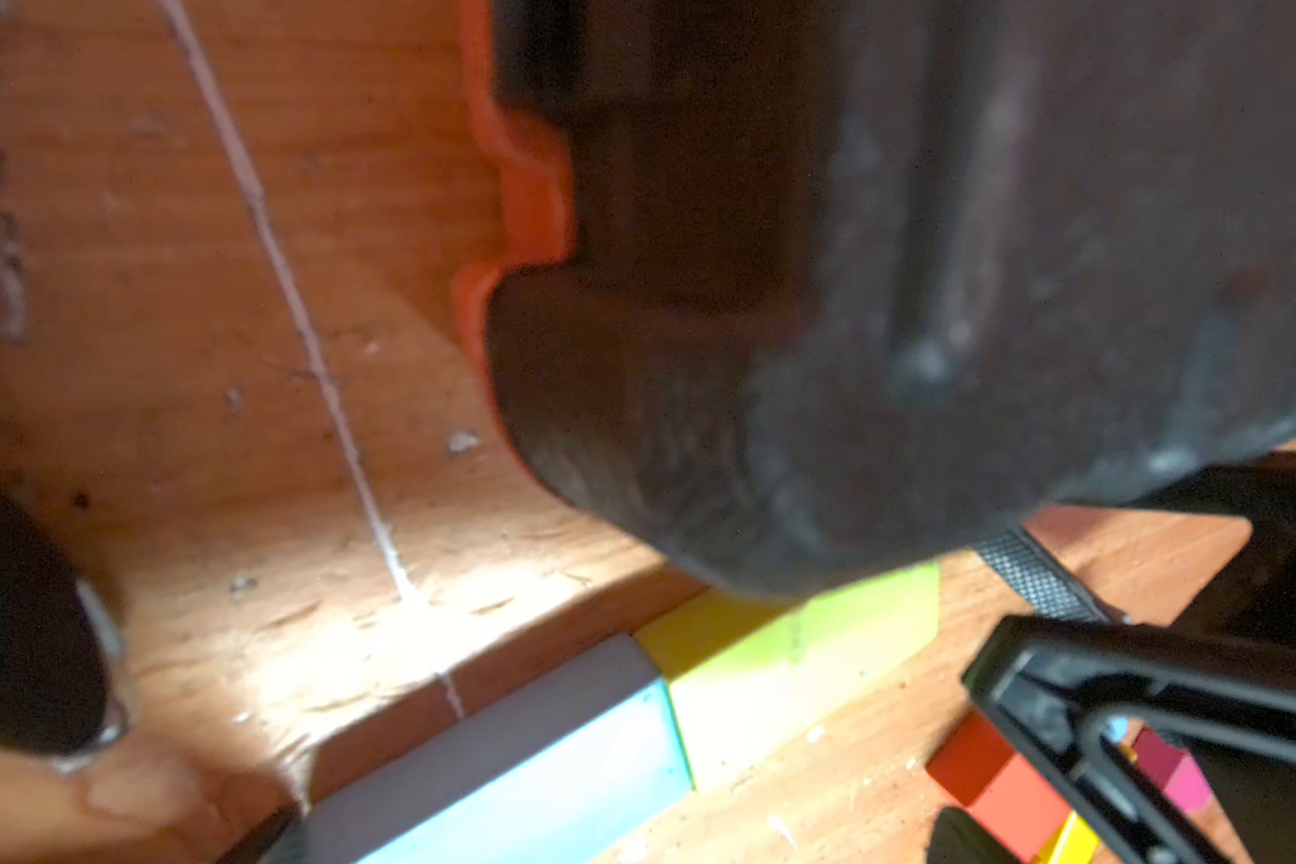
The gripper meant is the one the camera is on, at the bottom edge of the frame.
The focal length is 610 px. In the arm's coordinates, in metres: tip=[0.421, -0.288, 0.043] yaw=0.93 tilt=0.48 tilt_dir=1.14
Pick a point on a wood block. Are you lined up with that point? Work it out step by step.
Wood block: at (764, 666)
Spot straight below the gripper: (594, 804)
Error right in the picture: about 0.033 m
Error up in the picture: about 0.016 m
Picture right, in the arm's axes = (cos(yaw), sin(yaw)) = (cos(0.93), sin(0.93)) = (0.598, 0.802)
Picture up, in the arm's axes = (-sin(yaw), cos(yaw)) = (-0.802, 0.598)
Move = error right * picture right + error up * picture up = 0.033 * (0.598, 0.802) + 0.016 * (-0.802, 0.598) = (0.007, 0.036) m
Goal = tip + move = (0.421, -0.288) + (0.007, 0.036) = (0.428, -0.252) m
Distance to move = sqrt(0.007^2 + 0.036^2) = 0.037 m
Lined up (within 0.02 m)? 0.037 >= 0.02, so no
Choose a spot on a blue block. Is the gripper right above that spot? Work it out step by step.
Blue block: at (445, 840)
Spot straight below the gripper: (594, 804)
Error right in the picture: about -0.024 m
Error up in the picture: about 0.004 m
Picture right, in the arm's axes = (cos(yaw), sin(yaw)) = (cos(0.93), sin(0.93)) = (0.598, 0.802)
Picture up, in the arm's axes = (-sin(yaw), cos(yaw)) = (-0.802, 0.598)
Move = error right * picture right + error up * picture up = -0.024 * (0.598, 0.802) + 0.004 * (-0.802, 0.598) = (-0.018, -0.017) m
Goal = tip + move = (0.421, -0.288) + (-0.018, -0.017) = (0.403, -0.305) m
Distance to move = sqrt((-0.018)^2 + (-0.017)^2) = 0.025 m
Lined up (within 0.02 m)? 0.025 >= 0.02, so no
